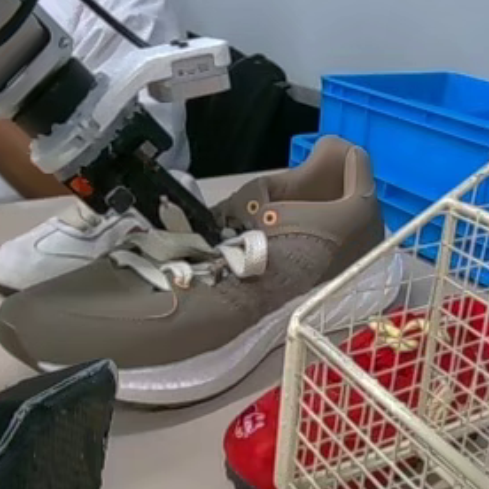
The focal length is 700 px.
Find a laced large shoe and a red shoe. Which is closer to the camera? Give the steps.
Laced large shoe: pixel (190, 314), depth ≈ 36.0 cm
Red shoe: pixel (390, 346), depth ≈ 30.8 cm
Depths: 30.8 < 36.0
Closer: red shoe
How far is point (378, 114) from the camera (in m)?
0.642
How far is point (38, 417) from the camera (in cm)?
7.6
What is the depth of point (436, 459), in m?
0.194
